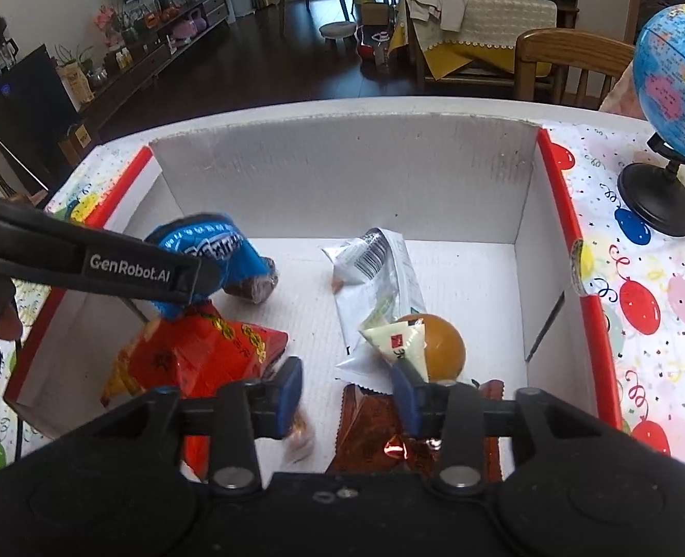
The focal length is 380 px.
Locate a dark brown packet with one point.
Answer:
(372,437)

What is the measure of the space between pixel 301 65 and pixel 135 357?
2.61m

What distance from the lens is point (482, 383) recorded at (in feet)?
0.67

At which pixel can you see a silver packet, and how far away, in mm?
[383, 277], 244 mm

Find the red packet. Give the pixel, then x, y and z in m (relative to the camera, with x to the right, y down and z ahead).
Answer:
(201, 354), at (-0.071, 0.038, 0.183)

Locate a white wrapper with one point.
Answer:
(424, 344)

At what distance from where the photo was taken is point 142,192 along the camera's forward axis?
246 mm

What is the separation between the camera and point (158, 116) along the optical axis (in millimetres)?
2226

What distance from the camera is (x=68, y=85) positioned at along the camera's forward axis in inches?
67.93

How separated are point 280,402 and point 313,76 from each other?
97.30 inches

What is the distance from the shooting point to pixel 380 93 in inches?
75.63

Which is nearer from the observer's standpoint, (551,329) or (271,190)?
(551,329)

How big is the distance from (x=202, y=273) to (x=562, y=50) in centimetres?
73.4

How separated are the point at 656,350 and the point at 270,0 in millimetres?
4902

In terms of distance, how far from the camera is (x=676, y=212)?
25.5 cm

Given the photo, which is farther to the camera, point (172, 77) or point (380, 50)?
point (172, 77)

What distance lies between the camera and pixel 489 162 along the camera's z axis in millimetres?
225

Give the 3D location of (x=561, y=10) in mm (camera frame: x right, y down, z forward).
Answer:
(1010, -1247, 1240)

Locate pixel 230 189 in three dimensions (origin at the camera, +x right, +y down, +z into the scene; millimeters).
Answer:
(-86, -68, 281)

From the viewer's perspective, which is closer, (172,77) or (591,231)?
(591,231)

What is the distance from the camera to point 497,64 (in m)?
1.55
